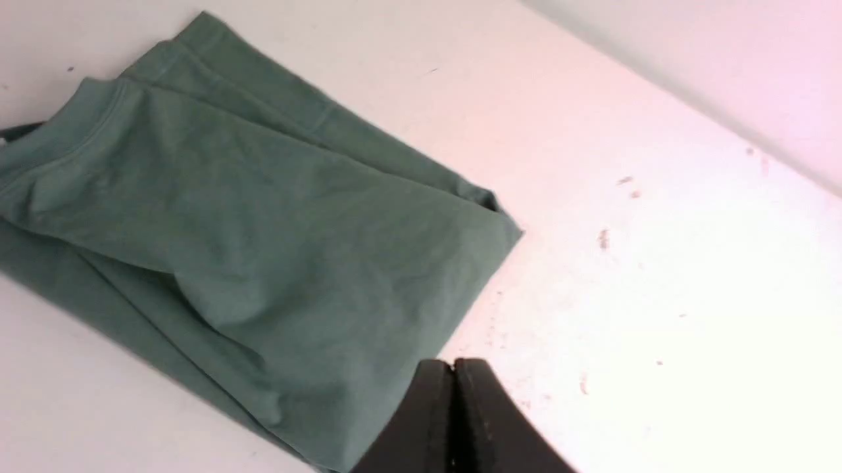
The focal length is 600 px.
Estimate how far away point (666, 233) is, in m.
0.549
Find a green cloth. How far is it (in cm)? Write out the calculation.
Pixel: (238, 228)
Edge pixels: (59, 111), (436, 353)
Size in pixels = sqrt((436 - 59)^2 + (353 - 111)^2) = 448 px
True size: about 30.8 cm
Depth = focal length * true size / size in pixels = 600 * 30.8 / 448 = 41.2 cm
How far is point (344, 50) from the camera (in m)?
0.548
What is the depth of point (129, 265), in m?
0.392
